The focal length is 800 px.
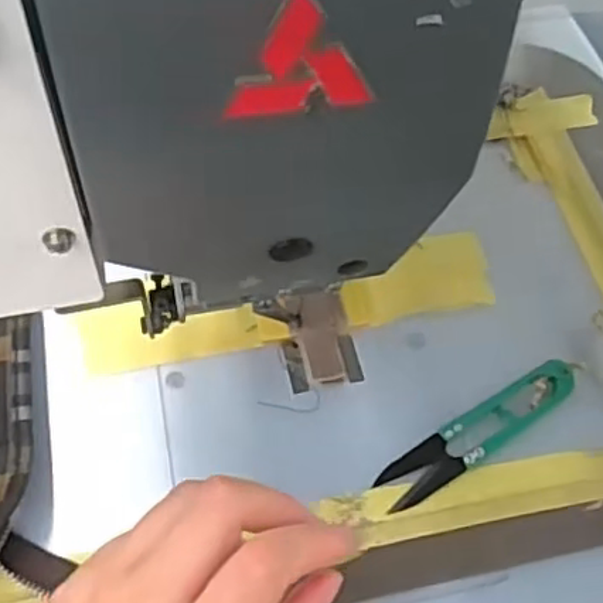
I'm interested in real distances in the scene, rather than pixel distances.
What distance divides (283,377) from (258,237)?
148 mm

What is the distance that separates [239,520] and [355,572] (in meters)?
0.101

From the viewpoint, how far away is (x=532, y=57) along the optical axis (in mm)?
501

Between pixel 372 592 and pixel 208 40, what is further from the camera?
pixel 372 592

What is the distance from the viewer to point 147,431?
0.361 metres

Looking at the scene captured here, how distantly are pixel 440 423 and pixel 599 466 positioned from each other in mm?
72

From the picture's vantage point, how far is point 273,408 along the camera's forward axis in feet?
1.213

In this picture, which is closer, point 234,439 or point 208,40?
point 208,40

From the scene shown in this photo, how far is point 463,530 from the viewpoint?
1.123 feet

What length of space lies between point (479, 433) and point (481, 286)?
3.26 inches

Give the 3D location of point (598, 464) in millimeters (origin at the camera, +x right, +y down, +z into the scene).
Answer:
(132, 72, 357)

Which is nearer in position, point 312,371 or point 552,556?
point 552,556

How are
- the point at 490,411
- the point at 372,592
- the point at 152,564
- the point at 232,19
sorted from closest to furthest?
the point at 232,19
the point at 152,564
the point at 372,592
the point at 490,411

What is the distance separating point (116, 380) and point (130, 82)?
215mm

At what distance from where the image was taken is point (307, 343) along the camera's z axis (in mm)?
382

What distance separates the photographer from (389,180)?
0.752 feet

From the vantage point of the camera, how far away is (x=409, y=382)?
375 millimetres

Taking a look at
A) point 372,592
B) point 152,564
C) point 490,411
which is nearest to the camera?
point 152,564

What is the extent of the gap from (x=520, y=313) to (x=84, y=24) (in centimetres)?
28.6

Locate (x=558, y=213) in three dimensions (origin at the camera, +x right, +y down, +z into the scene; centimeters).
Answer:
(14.1, -4.8, 43.5)

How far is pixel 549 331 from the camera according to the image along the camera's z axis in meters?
0.392

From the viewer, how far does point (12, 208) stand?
8.45 inches

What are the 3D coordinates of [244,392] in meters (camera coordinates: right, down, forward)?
(-0.026, 0.042, 0.373)
